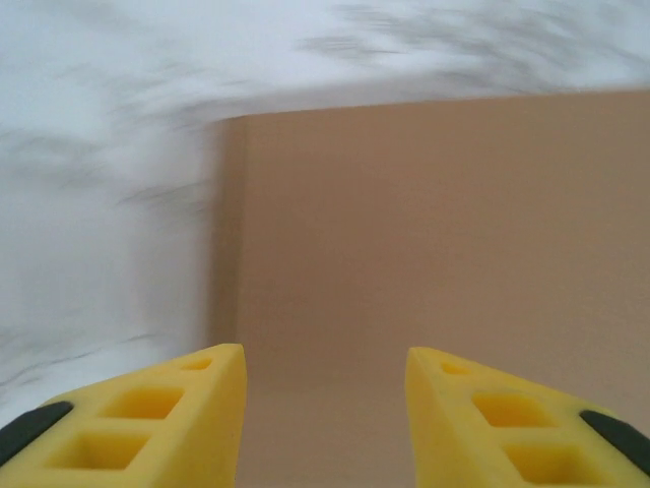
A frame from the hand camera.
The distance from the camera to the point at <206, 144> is 10 inches.
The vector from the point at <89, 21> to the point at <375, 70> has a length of 8 inches.
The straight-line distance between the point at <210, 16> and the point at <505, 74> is 10 inches.
